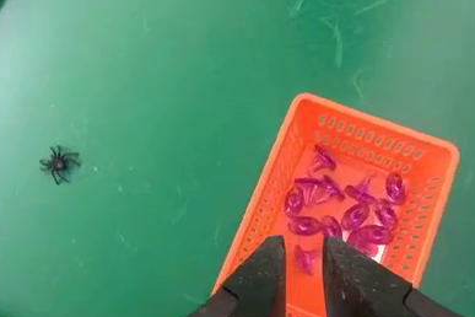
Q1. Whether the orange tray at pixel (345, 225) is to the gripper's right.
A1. yes

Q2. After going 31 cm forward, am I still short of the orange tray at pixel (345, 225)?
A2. no

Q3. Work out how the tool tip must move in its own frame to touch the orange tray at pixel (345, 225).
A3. right: 4.7 cm, down: 7.5 cm, forward: 17.3 cm

